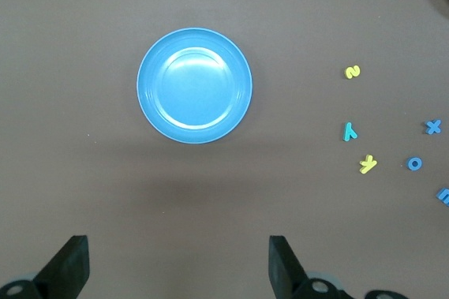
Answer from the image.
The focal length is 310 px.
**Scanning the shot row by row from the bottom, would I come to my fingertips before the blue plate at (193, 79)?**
yes

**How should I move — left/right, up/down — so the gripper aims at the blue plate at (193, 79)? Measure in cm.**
0.1 cm right, then 11.2 cm up

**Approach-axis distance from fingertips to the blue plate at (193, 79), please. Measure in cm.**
38.5 cm

